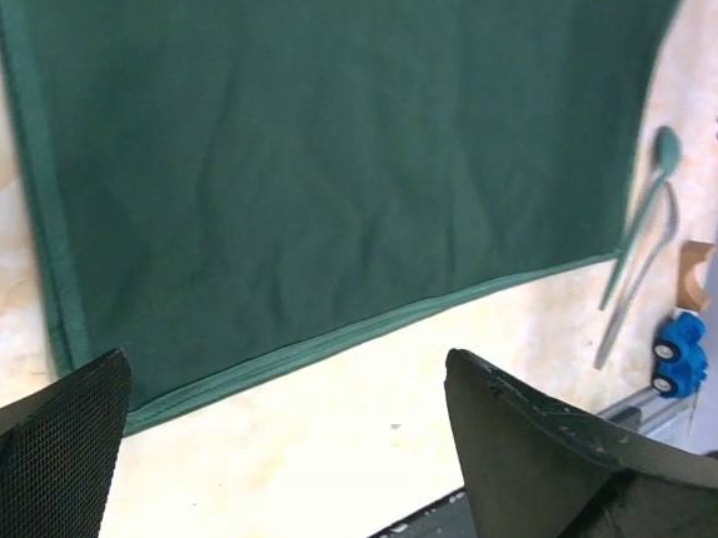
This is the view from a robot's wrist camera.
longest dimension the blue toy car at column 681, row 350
10.1 centimetres.

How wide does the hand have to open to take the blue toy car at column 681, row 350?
5.8 centimetres.

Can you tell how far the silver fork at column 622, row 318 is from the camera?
53.2 centimetres.

